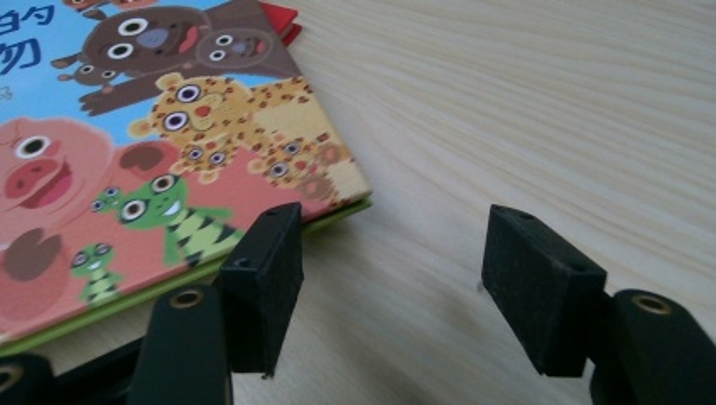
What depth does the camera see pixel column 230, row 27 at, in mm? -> 171 millimeters from the camera.
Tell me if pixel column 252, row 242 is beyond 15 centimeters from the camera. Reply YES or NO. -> NO
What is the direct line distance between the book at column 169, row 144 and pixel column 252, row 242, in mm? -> approx 70 millimeters
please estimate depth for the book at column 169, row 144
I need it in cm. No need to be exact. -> 12 centimeters.
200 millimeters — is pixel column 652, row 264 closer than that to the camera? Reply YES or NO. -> YES
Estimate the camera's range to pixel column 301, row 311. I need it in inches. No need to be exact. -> Estimated at 5 inches.
